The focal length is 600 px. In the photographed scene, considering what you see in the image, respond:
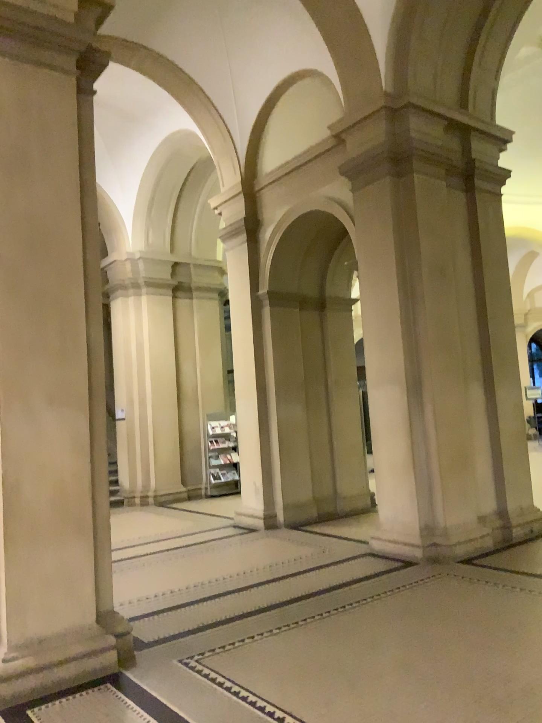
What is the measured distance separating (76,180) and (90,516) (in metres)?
2.24

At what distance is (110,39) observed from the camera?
4.37 meters

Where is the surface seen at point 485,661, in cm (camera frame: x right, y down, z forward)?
(125, 178, 349)

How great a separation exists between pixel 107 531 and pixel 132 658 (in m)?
0.82

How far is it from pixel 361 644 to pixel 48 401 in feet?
8.24

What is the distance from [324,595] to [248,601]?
2.02 ft

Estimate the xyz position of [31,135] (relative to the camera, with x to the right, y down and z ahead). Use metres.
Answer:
(-1.55, -1.41, 3.89)

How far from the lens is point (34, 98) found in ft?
12.9

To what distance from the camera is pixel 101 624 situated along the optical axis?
3846 millimetres

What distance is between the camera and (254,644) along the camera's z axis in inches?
155

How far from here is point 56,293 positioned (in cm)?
385

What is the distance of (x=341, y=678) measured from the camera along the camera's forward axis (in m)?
3.38

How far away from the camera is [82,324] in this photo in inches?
155

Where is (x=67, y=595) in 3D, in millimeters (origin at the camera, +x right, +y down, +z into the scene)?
(-1254, 1504, 3730)

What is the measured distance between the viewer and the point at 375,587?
16.3 feet

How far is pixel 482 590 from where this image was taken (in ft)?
15.7
